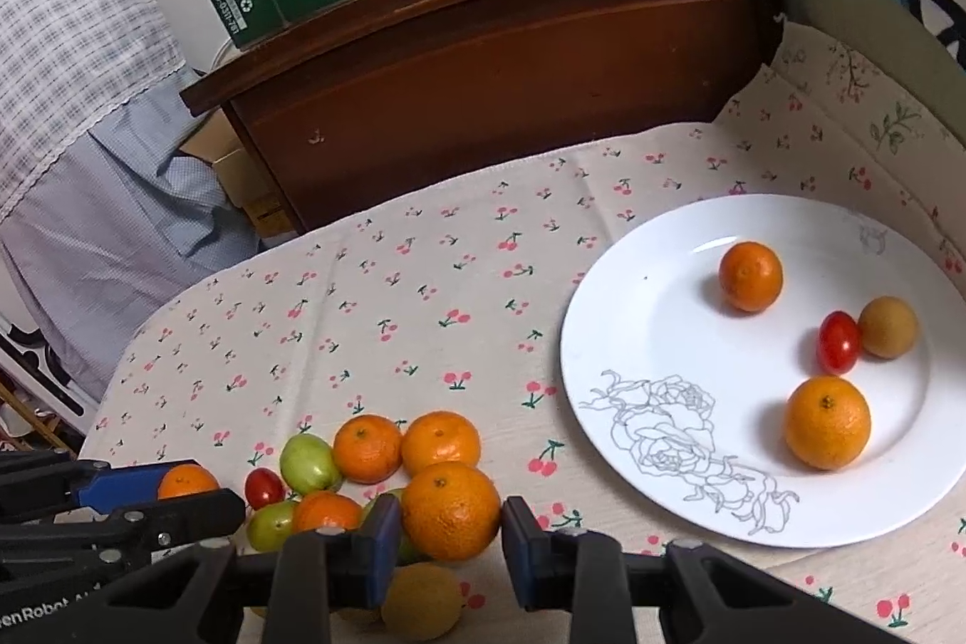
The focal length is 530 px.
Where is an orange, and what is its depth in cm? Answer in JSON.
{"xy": [449, 503], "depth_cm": 14.0}
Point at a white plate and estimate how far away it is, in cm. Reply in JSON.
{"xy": [678, 387], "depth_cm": 20.6}
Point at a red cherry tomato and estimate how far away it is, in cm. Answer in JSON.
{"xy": [837, 349], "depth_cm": 17.0}
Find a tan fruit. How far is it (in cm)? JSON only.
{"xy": [888, 323], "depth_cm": 15.9}
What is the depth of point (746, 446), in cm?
17.9
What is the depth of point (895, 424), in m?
0.152
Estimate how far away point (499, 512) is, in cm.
14.6
